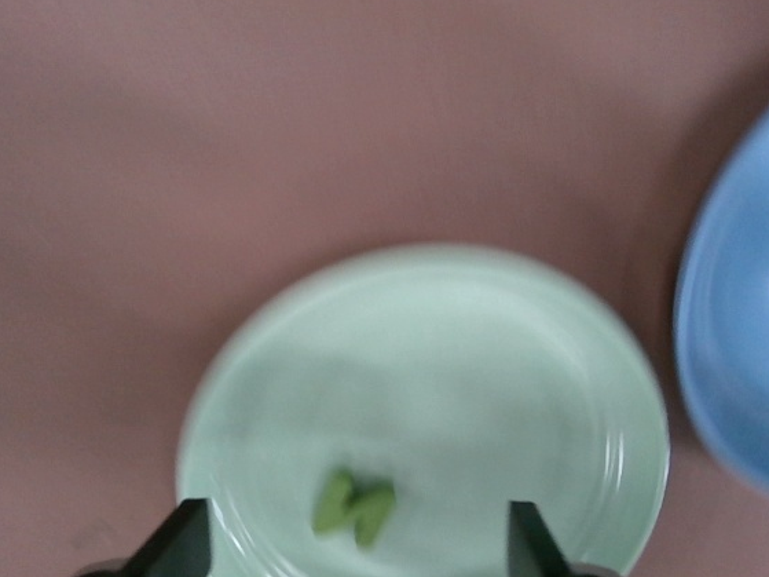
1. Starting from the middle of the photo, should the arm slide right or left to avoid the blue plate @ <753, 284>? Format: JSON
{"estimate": "left"}
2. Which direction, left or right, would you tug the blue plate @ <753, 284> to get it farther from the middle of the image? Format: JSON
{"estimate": "right"}
